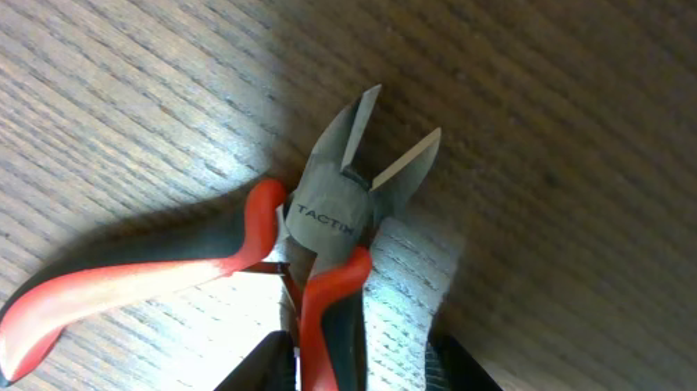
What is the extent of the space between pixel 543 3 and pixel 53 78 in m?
0.086

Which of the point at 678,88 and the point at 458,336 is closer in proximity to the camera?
the point at 678,88

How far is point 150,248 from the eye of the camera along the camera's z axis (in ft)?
0.287

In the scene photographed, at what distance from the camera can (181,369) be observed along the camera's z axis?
0.109 meters

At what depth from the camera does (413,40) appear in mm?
72

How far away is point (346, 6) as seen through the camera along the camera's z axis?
7.1 cm

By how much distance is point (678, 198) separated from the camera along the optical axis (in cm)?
7.5

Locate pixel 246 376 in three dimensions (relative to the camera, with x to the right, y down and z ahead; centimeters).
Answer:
(-1.6, 2.9, 7.2)

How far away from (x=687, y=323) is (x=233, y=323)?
3.65 inches

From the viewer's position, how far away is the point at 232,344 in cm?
10.3

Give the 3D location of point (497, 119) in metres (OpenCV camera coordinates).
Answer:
(0.025, -0.013, 0.075)

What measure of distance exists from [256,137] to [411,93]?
1.14 inches

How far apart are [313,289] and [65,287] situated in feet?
0.158

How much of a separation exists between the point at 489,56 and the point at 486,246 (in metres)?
0.034

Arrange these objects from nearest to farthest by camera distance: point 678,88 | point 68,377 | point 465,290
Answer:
point 678,88
point 465,290
point 68,377

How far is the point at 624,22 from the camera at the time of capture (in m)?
0.066

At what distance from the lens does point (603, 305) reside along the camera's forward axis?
0.085 meters

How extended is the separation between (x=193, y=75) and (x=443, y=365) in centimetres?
6.7

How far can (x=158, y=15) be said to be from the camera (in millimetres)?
77

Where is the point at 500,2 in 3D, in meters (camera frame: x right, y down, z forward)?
(0.023, -0.030, 0.068)

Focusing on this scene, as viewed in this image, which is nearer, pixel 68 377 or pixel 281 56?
pixel 281 56

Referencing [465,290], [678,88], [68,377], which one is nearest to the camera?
[678,88]
